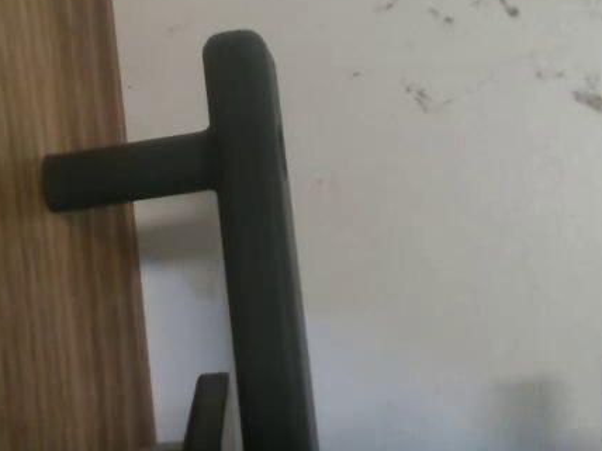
How far do you reckon the surface at (530, 14) is from the surface at (204, 200)?
a. 23.3 cm
b. 49.9 cm
c. 10.8 cm

c.

What's the z-distance of the surface at (80, 156) from the camera?
a. 13.1 cm
b. 19.3 cm

b.

Depth reading at the surface at (47, 423)?
a. 17.9 cm
b. 36.0 cm
c. 72.4 cm

a.

How far does the camera sit from the surface at (204, 200)?
a. 59.5 cm
b. 25.8 cm
c. 39.2 cm

b.

How much is the distance from the surface at (391, 166) to the surface at (47, 423)?
a. 2.7 cm
b. 5.8 cm
c. 12.2 cm
d. 26.0 cm

c.

